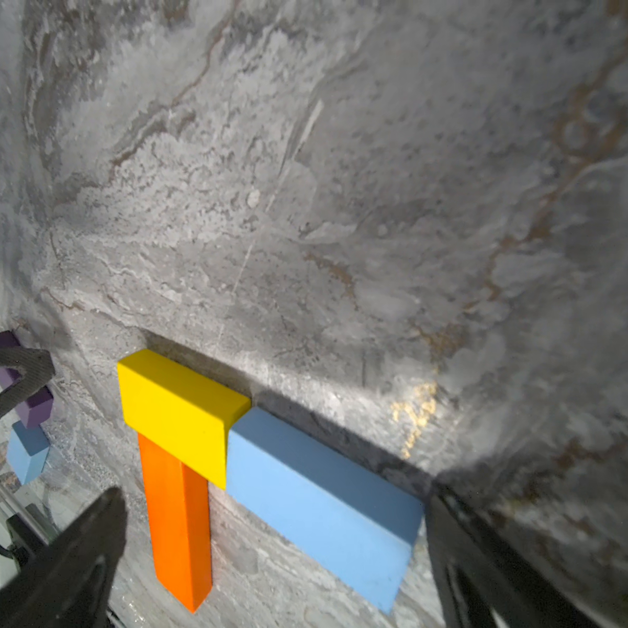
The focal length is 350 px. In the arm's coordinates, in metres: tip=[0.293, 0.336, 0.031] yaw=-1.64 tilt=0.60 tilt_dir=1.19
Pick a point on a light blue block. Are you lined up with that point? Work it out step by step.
Light blue block: at (314, 490)
Where the gripper would land, going straight down: (300, 484)
Error right in the image ≈ 0.004 m
Error up in the image ≈ 0.001 m
Image right, in the arm's axes = (cos(yaw), sin(yaw)) = (cos(-1.64), sin(-1.64)) = (-0.069, -0.998)
Image up, in the arm's axes = (-sin(yaw), cos(yaw)) = (0.998, -0.069)
Move = error right * image right + error up * image up = 0.004 * (-0.069, -0.998) + 0.001 * (0.998, -0.069) = (0.001, -0.004) m
Goal = tip + move = (0.293, 0.336) + (0.001, -0.004) = (0.294, 0.332) m
Length of the move = sqrt(0.001^2 + (-0.004)^2) = 0.004 m
Lined up (within 0.02 m)? 0.004 < 0.02, so yes
